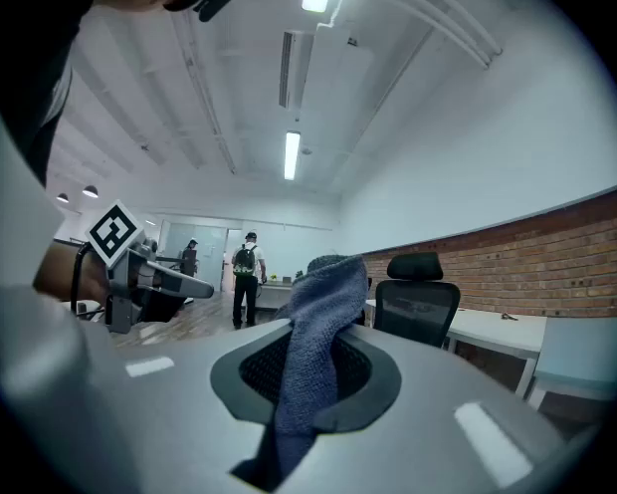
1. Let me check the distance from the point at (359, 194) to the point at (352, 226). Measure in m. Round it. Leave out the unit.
0.67
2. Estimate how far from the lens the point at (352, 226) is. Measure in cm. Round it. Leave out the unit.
304
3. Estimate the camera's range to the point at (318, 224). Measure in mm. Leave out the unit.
3682
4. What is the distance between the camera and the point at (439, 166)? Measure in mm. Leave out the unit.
1088
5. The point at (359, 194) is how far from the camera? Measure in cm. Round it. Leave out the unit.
282
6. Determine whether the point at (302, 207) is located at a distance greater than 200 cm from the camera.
yes
